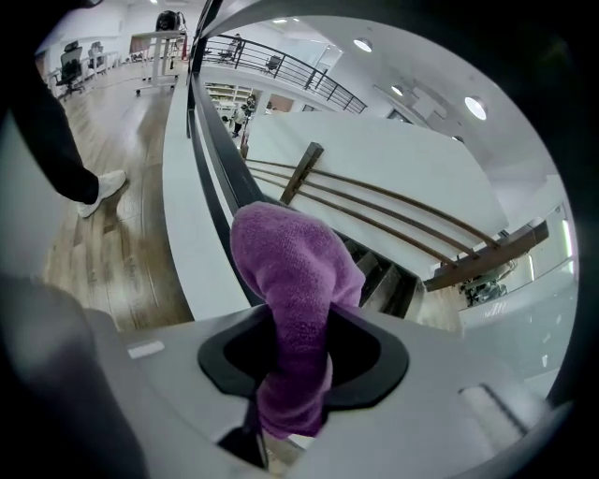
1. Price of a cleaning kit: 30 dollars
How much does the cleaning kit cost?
30 dollars
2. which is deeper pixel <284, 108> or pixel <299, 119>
Pixel <284, 108> is farther.
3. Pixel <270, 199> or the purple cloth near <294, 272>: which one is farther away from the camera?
Pixel <270, 199> is deeper.
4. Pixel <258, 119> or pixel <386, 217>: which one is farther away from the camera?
Pixel <258, 119> lies farther out.
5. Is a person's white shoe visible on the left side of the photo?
Yes, a white shoe is visible on the left.
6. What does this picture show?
A gripper holds a purple cloth beside a staircase with railings in a bright, office-like interior.
